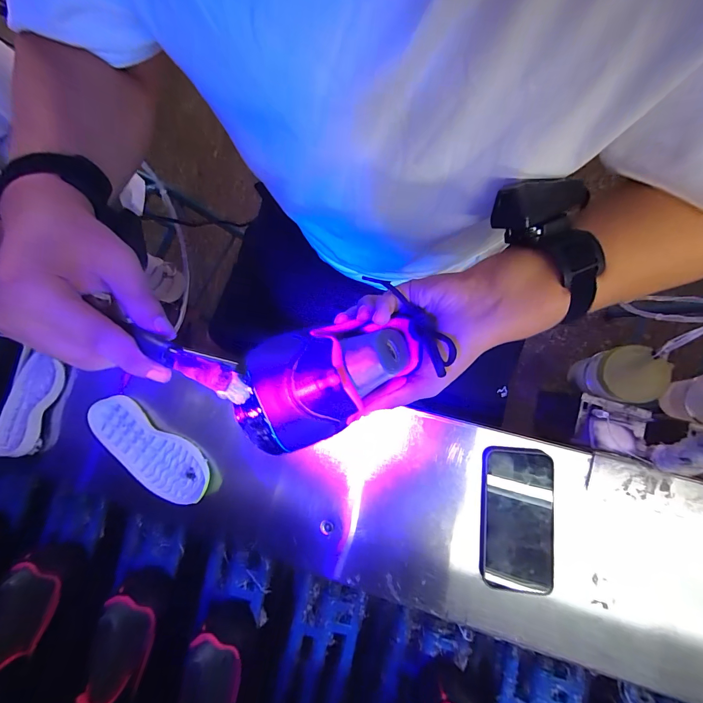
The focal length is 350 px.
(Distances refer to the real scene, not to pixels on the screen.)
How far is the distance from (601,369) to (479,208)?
32.4 cm

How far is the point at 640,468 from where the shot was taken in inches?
16.66

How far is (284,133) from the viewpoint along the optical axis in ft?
0.952

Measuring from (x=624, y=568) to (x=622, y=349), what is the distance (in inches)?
10.54

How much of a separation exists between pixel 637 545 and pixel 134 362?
55.9 centimetres

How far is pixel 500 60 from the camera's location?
0.198 metres

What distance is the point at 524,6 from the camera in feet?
0.571

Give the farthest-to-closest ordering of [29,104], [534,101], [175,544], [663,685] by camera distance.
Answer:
[175,544] > [663,685] > [29,104] > [534,101]

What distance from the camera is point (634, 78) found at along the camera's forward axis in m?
0.187

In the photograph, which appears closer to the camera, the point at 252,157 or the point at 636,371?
the point at 252,157

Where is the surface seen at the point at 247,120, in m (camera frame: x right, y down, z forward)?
(-0.088, -0.196, 0.296)

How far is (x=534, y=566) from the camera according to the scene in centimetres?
41.9

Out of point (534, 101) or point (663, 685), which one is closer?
point (534, 101)

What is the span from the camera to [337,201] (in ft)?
1.185

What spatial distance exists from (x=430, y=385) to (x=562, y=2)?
8.97 inches

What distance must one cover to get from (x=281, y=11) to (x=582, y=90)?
7.17 inches

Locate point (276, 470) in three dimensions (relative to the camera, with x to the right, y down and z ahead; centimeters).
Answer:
(-11.5, 18.2, 53.9)

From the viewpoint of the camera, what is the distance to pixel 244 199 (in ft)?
4.489

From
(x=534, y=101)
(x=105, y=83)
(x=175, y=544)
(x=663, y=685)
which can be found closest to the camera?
(x=534, y=101)

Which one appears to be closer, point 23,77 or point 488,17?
point 488,17

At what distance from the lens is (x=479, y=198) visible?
297 millimetres

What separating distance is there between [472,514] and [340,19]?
508mm

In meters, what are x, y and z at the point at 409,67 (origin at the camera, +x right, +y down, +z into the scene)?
(0.035, -0.174, 0.214)
